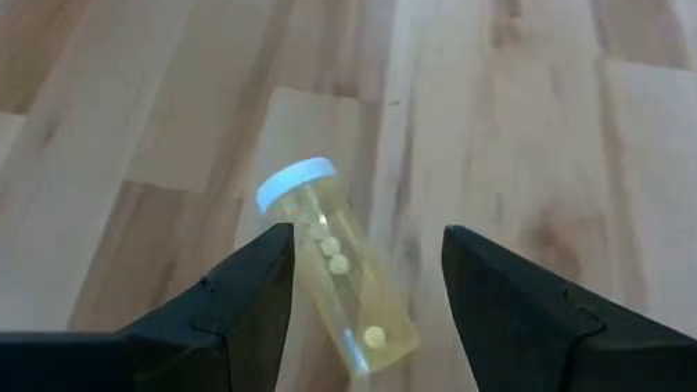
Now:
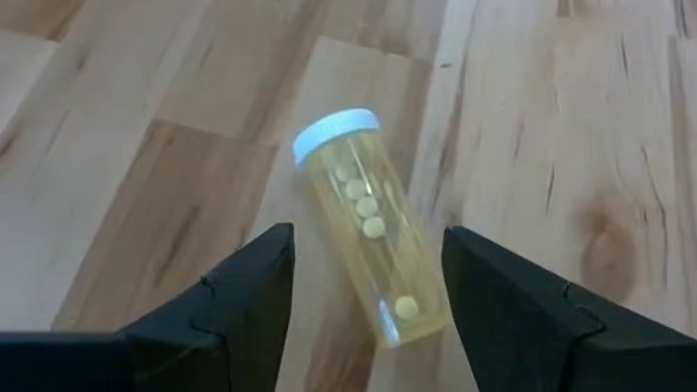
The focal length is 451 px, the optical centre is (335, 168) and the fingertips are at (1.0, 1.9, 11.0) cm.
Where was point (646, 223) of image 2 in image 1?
[589, 234]
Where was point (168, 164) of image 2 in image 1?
[141, 224]
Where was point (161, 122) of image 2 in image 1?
[131, 184]
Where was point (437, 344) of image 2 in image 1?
[406, 368]
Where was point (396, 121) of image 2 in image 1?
[353, 161]
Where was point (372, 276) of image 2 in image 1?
[342, 311]
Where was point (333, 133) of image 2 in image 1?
[294, 182]
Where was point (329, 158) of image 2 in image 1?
[292, 205]
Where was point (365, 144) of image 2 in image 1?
[324, 190]
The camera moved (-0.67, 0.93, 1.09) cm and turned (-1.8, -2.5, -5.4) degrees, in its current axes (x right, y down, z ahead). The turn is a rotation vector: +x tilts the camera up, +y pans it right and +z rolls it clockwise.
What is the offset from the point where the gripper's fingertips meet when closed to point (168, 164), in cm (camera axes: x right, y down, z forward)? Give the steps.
In image 1: (141, 224)
Lens distortion: small
Corrected for the turn = (141, 224) rotated by (1.8, 2.5, 5.4) degrees = (161, 192)
Parallax in y = 192 - 164 = 28 px
Pixels from centre = 192 - 168 = 24 px
Depth = (focal length · move down - pixels from centre · move ahead) / parallax = (451 · 0.93 - 24 · 1.09) / 28 = (419.43 - 26.16) / 28 = 393.27 / 28 = 14.0 cm
Right of the camera = (x - centre x) · depth / focal length = (168 - 335) · 14.0 / 451 = -5.2 cm
Down from the camera = (y - centre y) · depth / focal length = (164 - 168) · 14.0 / 451 = -0.1 cm
Offset = (right, down, depth) - fingertips = (-5.2, -0.1, 14.0) - (1.0, 1.9, 11.0) = (-6.2, -2.0, 3.0) cm
Would the fingertips close on that exact spot? no
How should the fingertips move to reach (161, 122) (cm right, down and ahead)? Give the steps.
In image 1: (131, 184)
Lens distortion: small
Corrected for the turn = (131, 184) rotated by (1.8, 2.5, 5.4) degrees = (154, 152)
Parallax in y = 152 - 122 = 30 px
Pixels from centre = 152 - 168 = -16 px
Depth = (focal length · move down - pixels from centre · move ahead) / parallax = (451 · 0.93 - (-16) · 1.09) / 30 = (419.43 - (-17.44)) / 30 = 436.87 / 30 = 14.6 cm
Right of the camera = (x - centre x) · depth / focal length = (161 - 335) · 14.6 / 451 = -5.6 cm
Down from the camera = (y - centre y) · depth / focal length = (122 - 168) · 14.6 / 451 = -1.5 cm
Offset = (right, down, depth) - fingertips = (-5.6, -1.5, 14.6) - (1.0, 1.9, 11.0) = (-6.6, -3.4, 3.6) cm
Would the fingertips close on that exact spot? no
